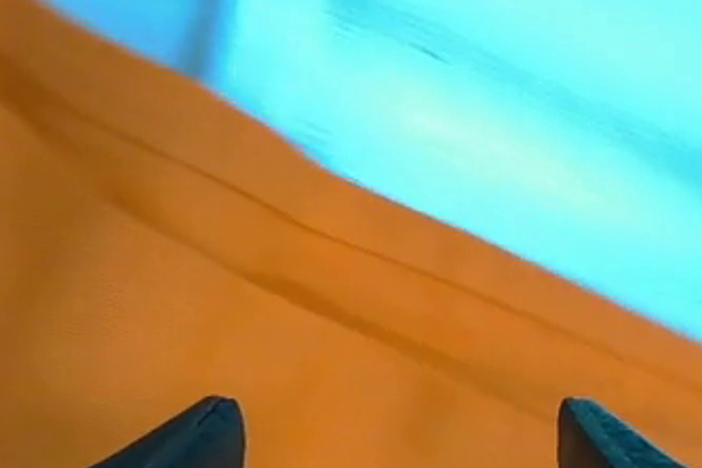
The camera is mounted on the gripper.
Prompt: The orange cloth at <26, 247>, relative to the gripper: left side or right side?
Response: For the orange cloth at <26, 247>, it's left.

